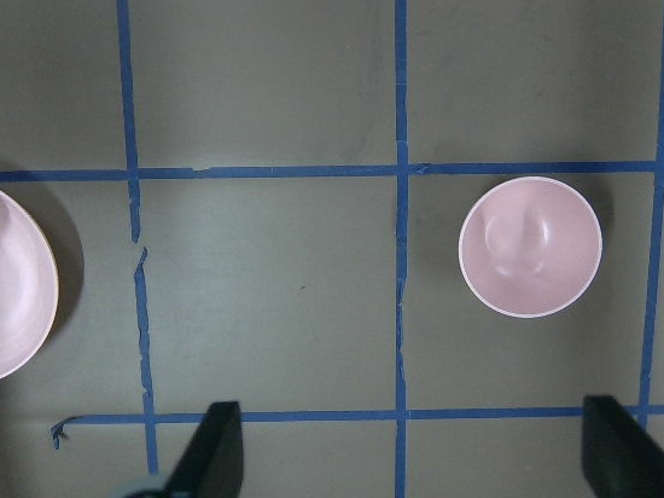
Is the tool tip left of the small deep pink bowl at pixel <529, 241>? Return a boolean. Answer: True
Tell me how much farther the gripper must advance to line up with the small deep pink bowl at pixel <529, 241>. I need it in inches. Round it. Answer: 14
